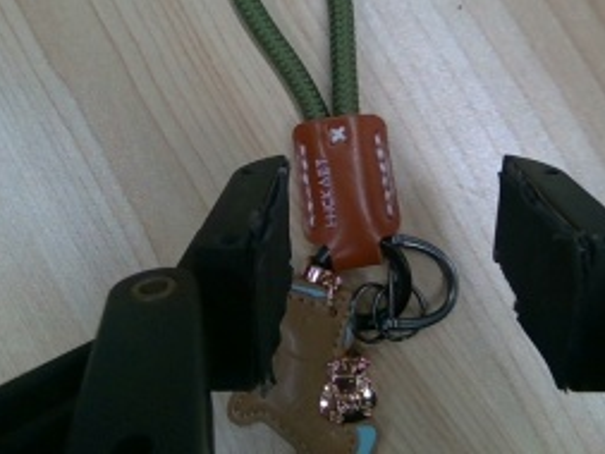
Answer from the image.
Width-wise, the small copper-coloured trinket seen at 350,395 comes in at 1.3 centimetres.
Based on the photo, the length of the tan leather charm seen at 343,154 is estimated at 3.8 centimetres.
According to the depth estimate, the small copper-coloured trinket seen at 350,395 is 13.6 centimetres from the camera.
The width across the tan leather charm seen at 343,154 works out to 2.4 centimetres.
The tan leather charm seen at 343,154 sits 13.4 centimetres from the camera.
